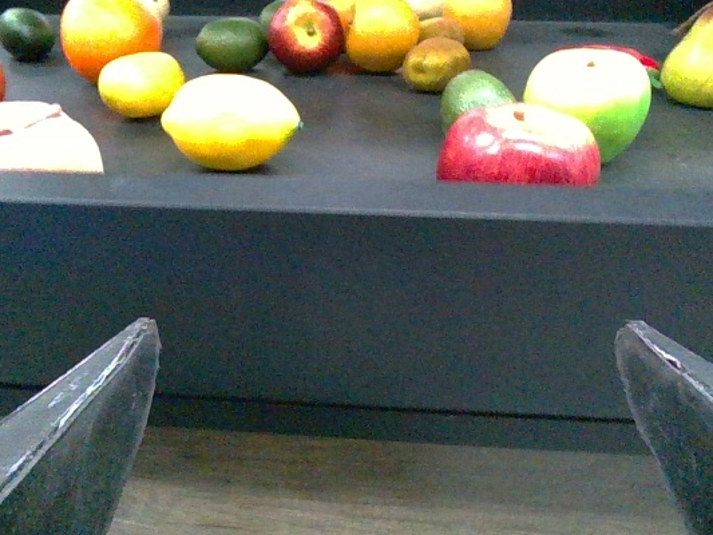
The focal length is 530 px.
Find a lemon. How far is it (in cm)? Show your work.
Position in the image: (229, 121)
Edge pixels: (190, 80), (269, 159)
Apparent size = √((269 − 190)² + (159 − 80)²) = 112 px
Actual size ≈ 7.7 cm
Depth = focal length × actual size ÷ apparent size = 530 × 7.7 ÷ 112 = 36.4 cm
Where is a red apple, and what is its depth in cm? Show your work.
Position in the image: (518, 146)
Edge pixels: (445, 141), (597, 145)
Apparent size = √((597 − 445)² + (145 − 141)²) = 152 px
Actual size ≈ 7.8 cm
Depth = focal length × actual size ÷ apparent size = 530 × 7.8 ÷ 152 = 27.2 cm
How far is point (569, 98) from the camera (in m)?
0.355
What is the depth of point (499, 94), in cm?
39.8
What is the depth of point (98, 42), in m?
0.515
